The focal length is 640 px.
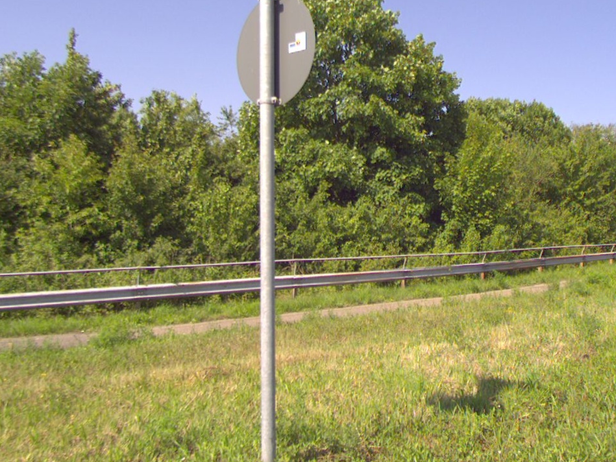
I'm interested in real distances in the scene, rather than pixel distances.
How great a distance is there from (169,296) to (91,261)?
197 cm

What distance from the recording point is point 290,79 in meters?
3.47

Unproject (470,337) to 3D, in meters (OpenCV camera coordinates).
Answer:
(1.95, 1.23, 7.57)

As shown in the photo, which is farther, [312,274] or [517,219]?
[517,219]

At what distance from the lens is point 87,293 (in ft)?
44.0

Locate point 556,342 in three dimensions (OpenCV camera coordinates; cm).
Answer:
(306, 132, 771)

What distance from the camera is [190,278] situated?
15.5 metres

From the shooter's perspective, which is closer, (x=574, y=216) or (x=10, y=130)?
(x=10, y=130)

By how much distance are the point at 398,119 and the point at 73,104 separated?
10.8 m

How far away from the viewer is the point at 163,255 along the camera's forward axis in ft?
52.9

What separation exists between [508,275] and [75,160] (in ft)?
46.4

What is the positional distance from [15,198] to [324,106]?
11528 millimetres

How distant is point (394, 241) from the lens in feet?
61.4

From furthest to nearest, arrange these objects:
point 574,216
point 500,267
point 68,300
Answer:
1. point 574,216
2. point 500,267
3. point 68,300

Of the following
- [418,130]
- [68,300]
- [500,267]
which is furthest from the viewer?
[418,130]

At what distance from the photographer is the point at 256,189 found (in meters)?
20.2

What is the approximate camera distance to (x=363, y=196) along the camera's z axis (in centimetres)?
2238

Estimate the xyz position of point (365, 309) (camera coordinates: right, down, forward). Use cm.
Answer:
(137, 178, 1502)

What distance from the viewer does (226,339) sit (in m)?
10.4

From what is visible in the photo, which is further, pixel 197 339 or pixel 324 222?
pixel 324 222

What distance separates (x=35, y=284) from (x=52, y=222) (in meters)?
2.90

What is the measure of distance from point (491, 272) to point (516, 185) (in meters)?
8.65

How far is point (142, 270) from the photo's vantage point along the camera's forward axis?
1591 centimetres
